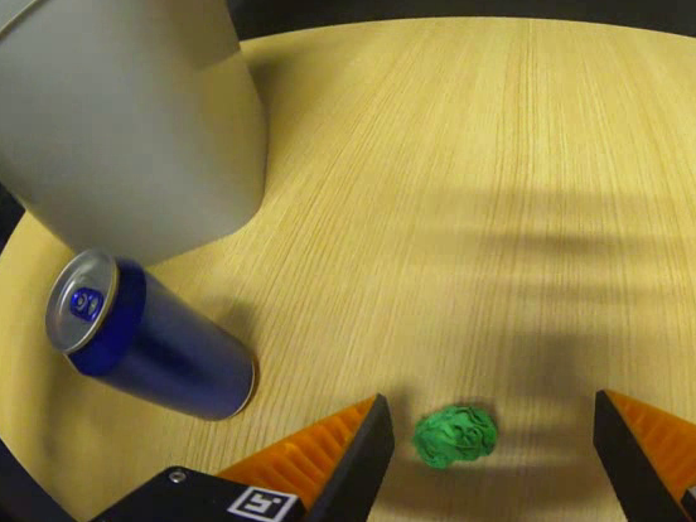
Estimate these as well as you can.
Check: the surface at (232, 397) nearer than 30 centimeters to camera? yep
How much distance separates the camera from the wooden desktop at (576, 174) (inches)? 9.2 inches
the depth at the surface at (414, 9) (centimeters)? 43.3 centimeters
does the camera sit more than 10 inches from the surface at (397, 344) nope
